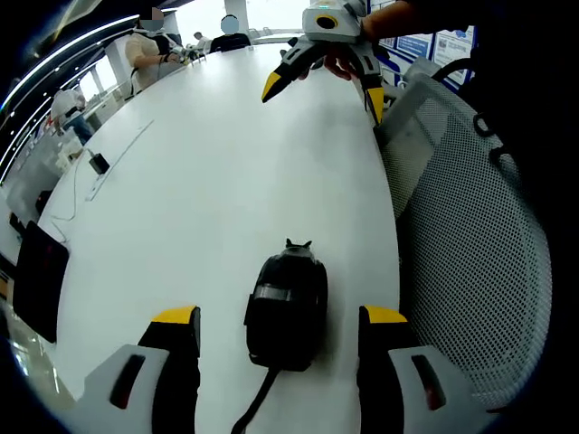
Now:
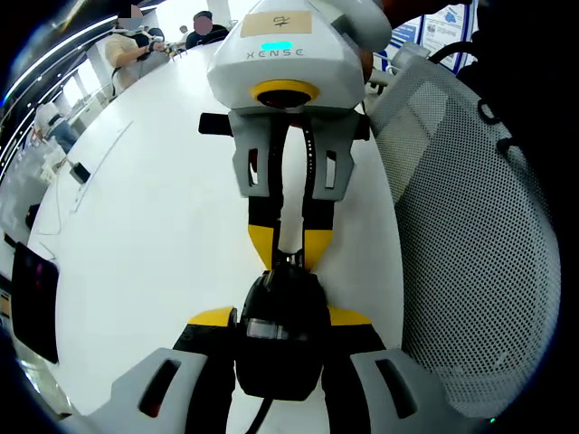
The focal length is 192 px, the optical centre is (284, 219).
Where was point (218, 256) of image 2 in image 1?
[233, 245]
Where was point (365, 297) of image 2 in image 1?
[366, 291]
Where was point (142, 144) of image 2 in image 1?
[163, 140]
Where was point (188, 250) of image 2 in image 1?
[205, 239]
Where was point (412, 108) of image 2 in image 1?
[417, 122]
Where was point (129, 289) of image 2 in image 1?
[142, 272]
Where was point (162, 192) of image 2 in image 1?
[182, 185]
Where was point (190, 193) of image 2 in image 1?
[210, 188]
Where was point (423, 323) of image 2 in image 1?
[420, 322]
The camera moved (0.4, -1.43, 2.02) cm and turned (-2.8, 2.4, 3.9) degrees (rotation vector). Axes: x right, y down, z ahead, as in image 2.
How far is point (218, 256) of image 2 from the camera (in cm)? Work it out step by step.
Same point in image 1: (233, 245)
Lens distortion: small
Without the rotation = (233, 245) rotated by (2.8, -2.4, -3.9) degrees = (226, 239)
Parallax in y = 239 − 256 = -17 px
Pixels from centre = 239 − 219 = 20 px
Depth = (focal length × move down − pixels from centre × move ahead) ÷ parallax = (192 × (-1.43) − 20 × 2.02) ÷ (-17) = (-274.56 − 40.4) ÷ (-17) = -314.96 ÷ (-17) = 18.5 cm
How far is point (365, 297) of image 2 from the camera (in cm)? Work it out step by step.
Same point in image 1: (366, 291)
Lens distortion: too large to triangulate
Depth ≈ 16.4 cm
